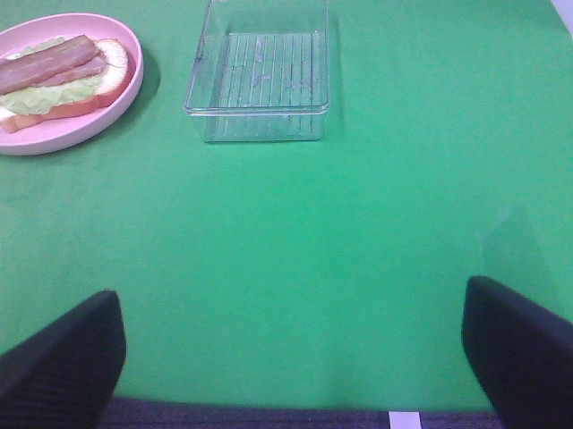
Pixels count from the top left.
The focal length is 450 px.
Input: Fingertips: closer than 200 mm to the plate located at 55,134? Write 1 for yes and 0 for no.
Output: 0
